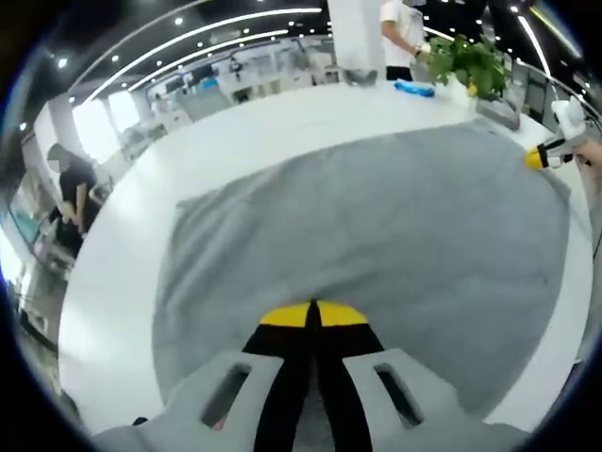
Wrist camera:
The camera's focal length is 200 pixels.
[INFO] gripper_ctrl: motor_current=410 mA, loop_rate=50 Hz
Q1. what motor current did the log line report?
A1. The log reported a motor current of 410 mA.

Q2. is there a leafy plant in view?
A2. Yes, there's a leafy plant at the far side of the table.

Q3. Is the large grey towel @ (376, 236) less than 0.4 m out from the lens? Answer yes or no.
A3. yes

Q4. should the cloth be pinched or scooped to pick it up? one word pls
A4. Pinched

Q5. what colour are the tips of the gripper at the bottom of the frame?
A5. Yellow

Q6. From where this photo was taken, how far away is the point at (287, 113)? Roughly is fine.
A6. roughly 0.51 m

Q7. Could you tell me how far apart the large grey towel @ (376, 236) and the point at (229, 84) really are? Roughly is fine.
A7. roughly 3.10 m

